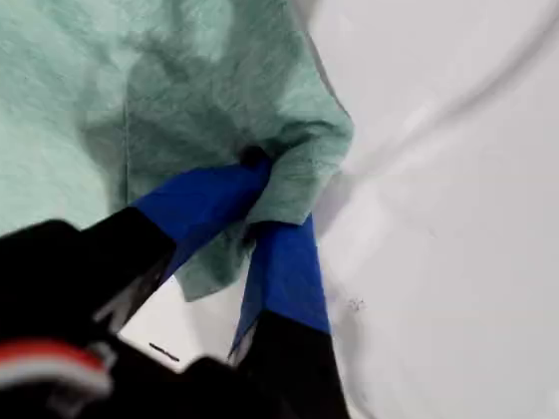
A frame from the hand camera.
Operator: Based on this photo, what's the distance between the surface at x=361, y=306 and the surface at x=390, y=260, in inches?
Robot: 1.0 inches
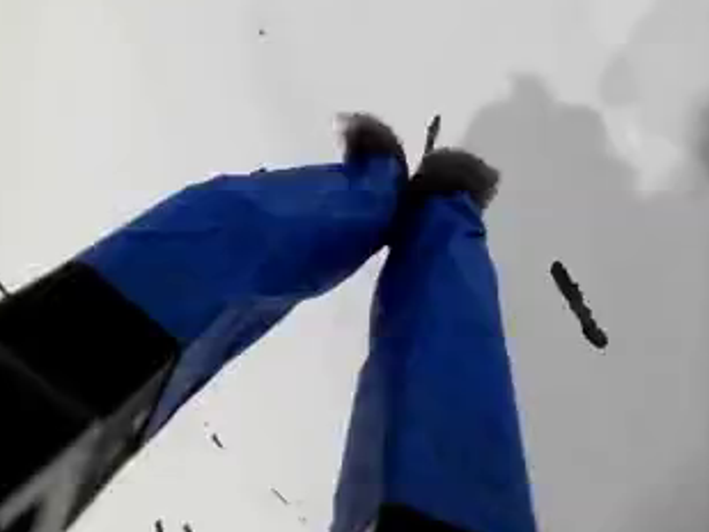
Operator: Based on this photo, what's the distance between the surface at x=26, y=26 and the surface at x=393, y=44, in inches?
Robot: 4.6 inches
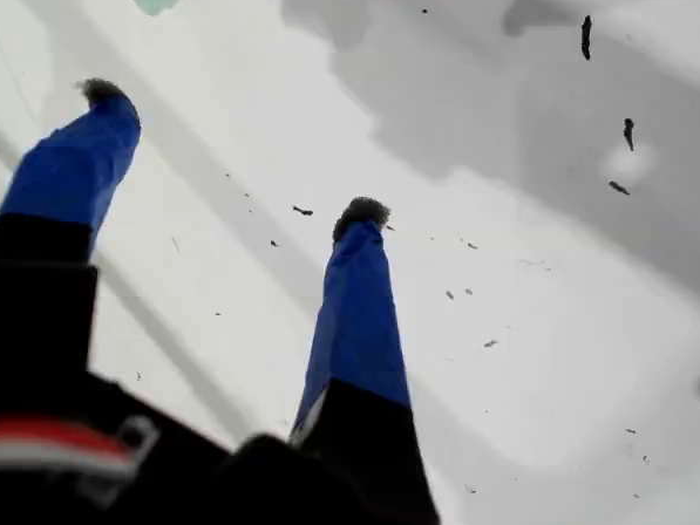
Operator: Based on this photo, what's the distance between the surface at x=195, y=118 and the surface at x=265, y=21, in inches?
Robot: 2.9 inches
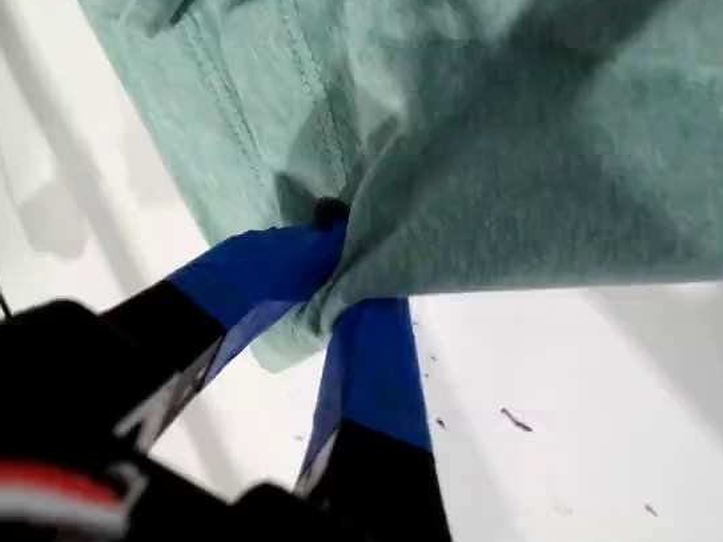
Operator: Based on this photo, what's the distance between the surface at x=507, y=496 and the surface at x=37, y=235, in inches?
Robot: 13.2 inches
